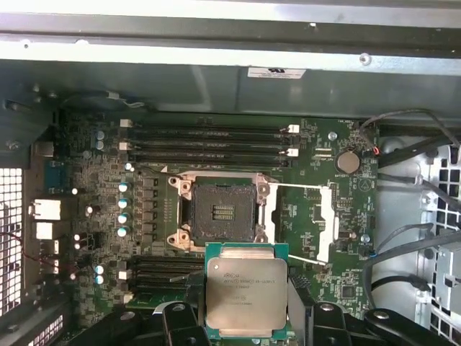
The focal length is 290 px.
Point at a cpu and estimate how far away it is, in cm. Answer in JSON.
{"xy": [246, 292], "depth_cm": 14.5}
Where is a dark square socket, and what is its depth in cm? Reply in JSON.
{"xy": [222, 212], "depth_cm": 26.4}
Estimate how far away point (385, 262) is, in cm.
28.1
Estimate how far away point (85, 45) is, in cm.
11.5
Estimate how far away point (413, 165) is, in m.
0.285
